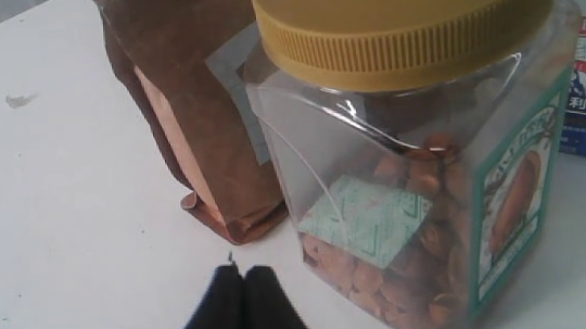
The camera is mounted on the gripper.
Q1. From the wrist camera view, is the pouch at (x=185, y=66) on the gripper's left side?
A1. yes

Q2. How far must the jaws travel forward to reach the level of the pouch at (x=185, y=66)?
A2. ~5 in

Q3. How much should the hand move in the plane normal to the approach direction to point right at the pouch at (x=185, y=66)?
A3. 1 in left, 1 in up

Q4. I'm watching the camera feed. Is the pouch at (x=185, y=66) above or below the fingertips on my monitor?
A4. above

